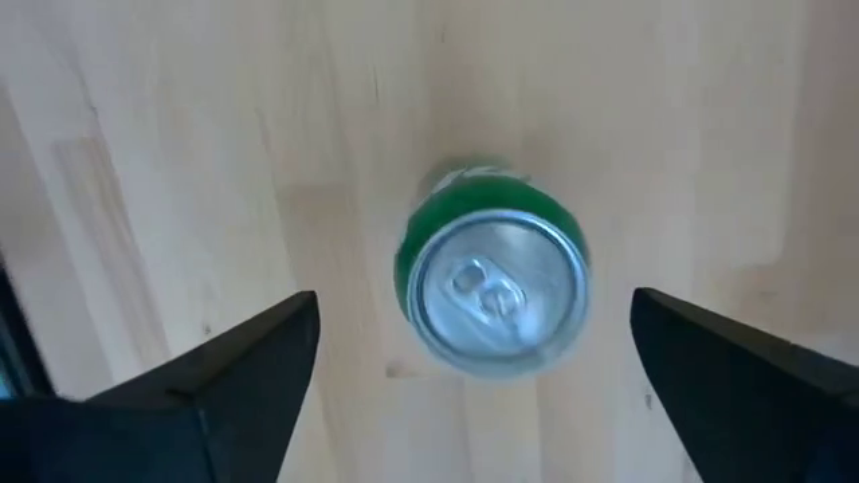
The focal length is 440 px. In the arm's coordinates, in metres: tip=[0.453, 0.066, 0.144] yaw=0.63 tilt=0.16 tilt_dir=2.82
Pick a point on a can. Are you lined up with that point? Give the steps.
Can: at (495, 290)
Where the gripper would land: (474, 288)
Gap right in the picture ≈ 0.006 m
Gap up in the picture ≈ -0.001 m
Picture right, in the arm's axes = (cos(yaw), sin(yaw)) = (cos(0.63), sin(0.63)) = (0.808, 0.589)
Picture up, in the arm's axes = (-sin(yaw), cos(yaw)) = (-0.589, 0.808)
Move = gap right · picture right + gap up · picture up = 0.006 · (0.808, 0.589) + (-0.001) · (-0.589, 0.808) = (0.005, 0.003) m
New position = tip + move = (0.453, 0.066) + (0.005, 0.003) = (0.458, 0.069) m
Length of the move = √(0.005² + 0.003²) = 0.006 m
Lined up (within 0.02 m)? 0.006 < 0.02, so yes
